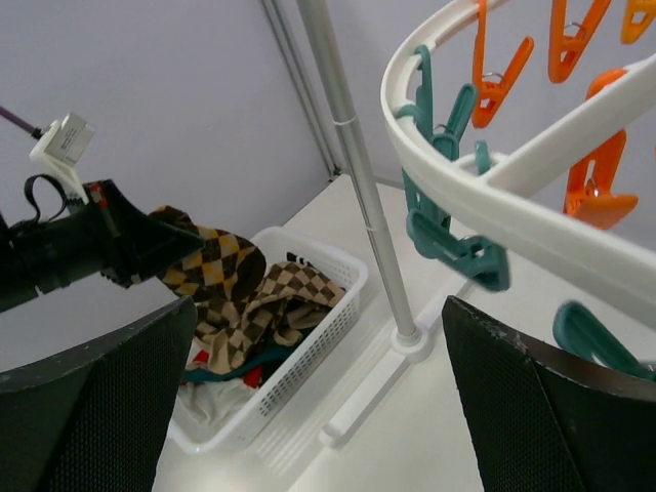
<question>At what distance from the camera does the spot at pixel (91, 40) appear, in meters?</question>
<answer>Maybe 0.635 m.</answer>
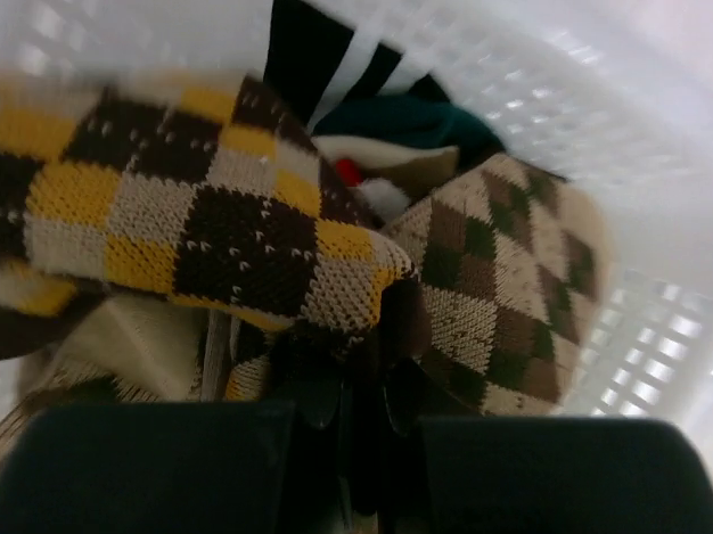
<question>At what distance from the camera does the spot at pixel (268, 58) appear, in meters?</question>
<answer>Maybe 0.165 m.</answer>
